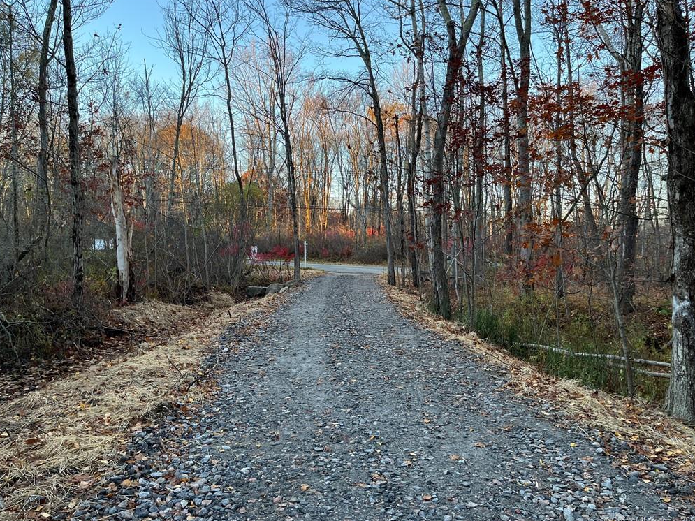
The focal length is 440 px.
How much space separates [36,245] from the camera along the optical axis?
8.00m

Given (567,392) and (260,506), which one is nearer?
(260,506)

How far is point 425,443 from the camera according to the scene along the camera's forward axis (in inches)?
142

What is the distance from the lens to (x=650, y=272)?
10.2 meters

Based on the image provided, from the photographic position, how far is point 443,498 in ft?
9.19

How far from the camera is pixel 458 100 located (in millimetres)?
8335

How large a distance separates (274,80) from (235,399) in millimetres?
16256

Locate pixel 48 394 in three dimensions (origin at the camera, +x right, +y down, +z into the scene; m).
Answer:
(-3.37, 1.51, 4.94)

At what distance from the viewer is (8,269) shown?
733 cm

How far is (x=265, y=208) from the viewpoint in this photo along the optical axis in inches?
1198

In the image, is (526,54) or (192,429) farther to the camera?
(526,54)

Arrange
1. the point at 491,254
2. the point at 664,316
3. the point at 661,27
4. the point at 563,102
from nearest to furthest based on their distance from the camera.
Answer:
the point at 661,27 → the point at 563,102 → the point at 664,316 → the point at 491,254

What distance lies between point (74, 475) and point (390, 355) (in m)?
4.30

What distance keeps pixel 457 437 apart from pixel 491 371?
2132 millimetres

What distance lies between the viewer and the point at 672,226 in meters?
4.31

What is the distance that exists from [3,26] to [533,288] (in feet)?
45.0

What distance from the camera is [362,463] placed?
10.7ft

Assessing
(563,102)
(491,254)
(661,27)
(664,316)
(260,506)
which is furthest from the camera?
(491,254)

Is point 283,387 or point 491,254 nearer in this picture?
point 283,387

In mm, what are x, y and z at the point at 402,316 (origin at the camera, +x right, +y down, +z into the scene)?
(1232, 1237, 9794)

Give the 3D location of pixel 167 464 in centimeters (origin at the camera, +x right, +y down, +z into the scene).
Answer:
(-132, 150, 323)

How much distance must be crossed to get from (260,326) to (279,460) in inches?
214

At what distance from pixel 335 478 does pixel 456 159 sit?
7.13 metres
